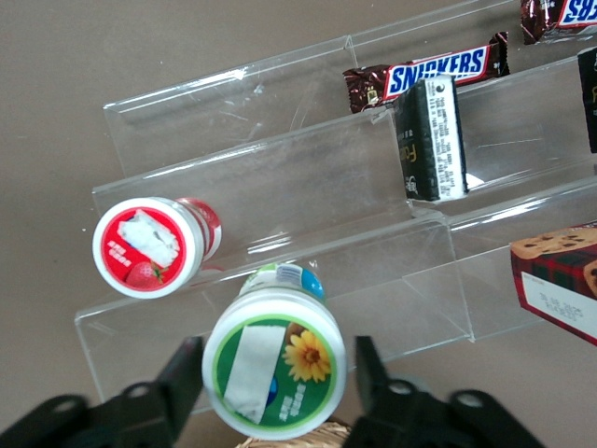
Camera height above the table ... 0.359 meters
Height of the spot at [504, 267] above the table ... 0.149 meters
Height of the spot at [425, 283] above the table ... 0.147 meters
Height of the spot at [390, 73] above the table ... 0.048 meters
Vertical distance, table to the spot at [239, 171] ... 0.077 meters
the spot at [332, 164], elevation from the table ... 0.074 meters
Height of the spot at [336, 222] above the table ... 0.072 meters
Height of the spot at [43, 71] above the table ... 0.000 meters
